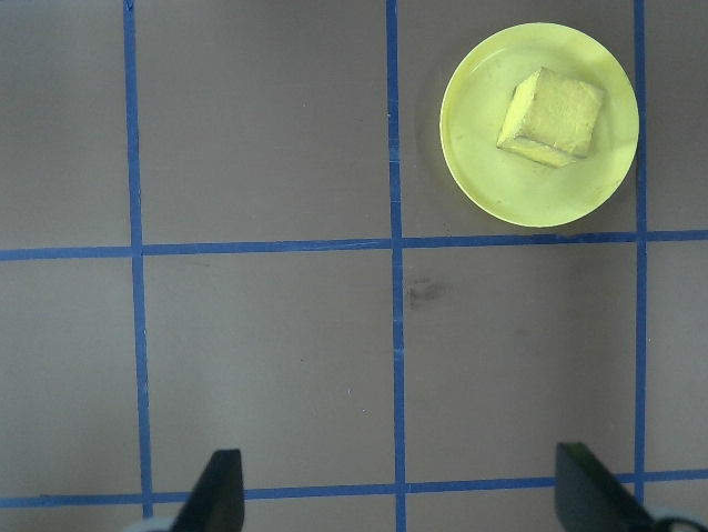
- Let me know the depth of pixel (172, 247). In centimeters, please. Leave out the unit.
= 48.0
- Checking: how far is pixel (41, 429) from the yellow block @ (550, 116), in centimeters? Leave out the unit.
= 54.0
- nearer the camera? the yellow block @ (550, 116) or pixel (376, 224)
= yellow block @ (550, 116)
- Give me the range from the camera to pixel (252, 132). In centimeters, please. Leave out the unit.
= 47.6
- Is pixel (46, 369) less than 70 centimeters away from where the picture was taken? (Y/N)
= Y
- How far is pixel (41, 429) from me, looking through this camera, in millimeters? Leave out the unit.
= 488
